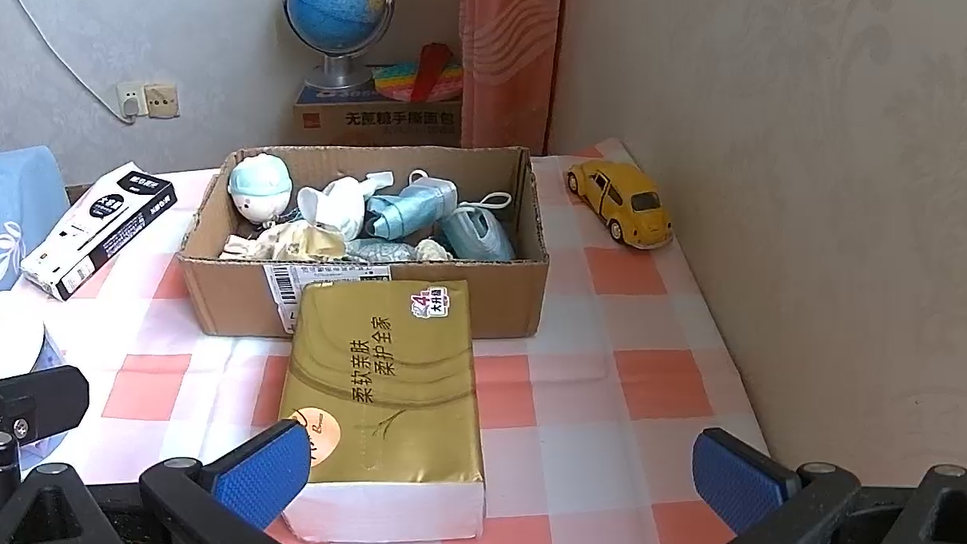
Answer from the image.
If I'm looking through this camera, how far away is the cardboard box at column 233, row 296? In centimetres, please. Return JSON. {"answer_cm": 34.2}
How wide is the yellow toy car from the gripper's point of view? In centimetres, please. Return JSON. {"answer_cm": 5.2}
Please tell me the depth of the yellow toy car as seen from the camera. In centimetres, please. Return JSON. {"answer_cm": 46.8}
